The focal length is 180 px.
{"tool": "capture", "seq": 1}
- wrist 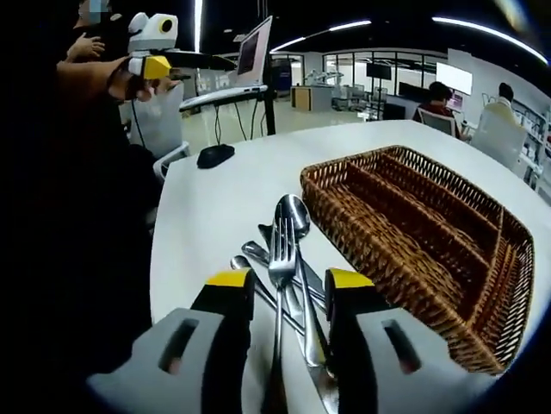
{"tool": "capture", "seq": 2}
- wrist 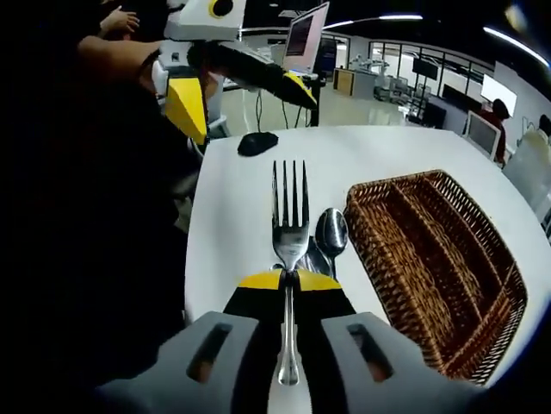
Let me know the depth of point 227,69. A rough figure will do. 159 millimetres
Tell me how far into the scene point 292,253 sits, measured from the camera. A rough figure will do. 123 millimetres
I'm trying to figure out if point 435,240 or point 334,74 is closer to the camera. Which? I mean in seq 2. Point 435,240
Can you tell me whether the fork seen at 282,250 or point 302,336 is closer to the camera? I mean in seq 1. Point 302,336
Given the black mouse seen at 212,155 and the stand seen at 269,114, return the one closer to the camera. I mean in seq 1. The black mouse
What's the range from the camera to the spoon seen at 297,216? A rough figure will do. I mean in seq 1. 217 millimetres
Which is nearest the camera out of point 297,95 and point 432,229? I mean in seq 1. Point 432,229
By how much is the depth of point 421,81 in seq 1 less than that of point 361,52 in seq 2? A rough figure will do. 1010 millimetres
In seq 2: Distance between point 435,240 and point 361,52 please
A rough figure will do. 6776 millimetres
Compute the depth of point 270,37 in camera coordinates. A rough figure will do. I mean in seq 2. 4466 millimetres
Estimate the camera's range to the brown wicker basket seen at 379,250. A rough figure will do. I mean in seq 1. 131 millimetres
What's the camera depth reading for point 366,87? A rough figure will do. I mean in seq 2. 4057 millimetres
